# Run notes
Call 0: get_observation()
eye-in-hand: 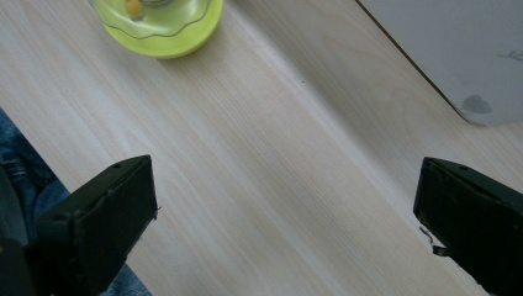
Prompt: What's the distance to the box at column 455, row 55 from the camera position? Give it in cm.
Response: 18.2

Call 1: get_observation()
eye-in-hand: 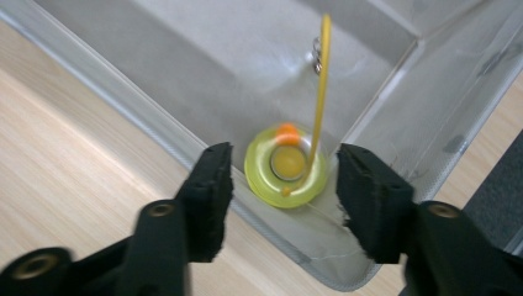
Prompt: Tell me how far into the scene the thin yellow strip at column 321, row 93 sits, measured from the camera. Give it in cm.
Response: 32.3

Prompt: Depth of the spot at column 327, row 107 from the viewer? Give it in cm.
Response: 32.5

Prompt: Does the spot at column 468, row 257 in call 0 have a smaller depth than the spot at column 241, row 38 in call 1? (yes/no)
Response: Yes

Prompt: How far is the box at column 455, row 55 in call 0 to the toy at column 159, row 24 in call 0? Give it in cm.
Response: 19.9

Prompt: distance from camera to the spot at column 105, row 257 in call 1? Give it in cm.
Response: 6.3

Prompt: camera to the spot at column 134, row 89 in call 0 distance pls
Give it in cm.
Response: 21.8

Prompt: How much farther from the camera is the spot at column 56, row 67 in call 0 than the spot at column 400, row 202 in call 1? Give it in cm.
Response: 14.6

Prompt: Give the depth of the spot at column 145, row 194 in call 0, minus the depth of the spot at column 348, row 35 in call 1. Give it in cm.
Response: -24.6

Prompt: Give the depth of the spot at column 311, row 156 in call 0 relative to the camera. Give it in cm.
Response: 21.6

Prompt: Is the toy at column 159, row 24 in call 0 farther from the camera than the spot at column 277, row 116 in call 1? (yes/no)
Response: No

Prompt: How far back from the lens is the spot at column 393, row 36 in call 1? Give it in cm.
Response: 32.7

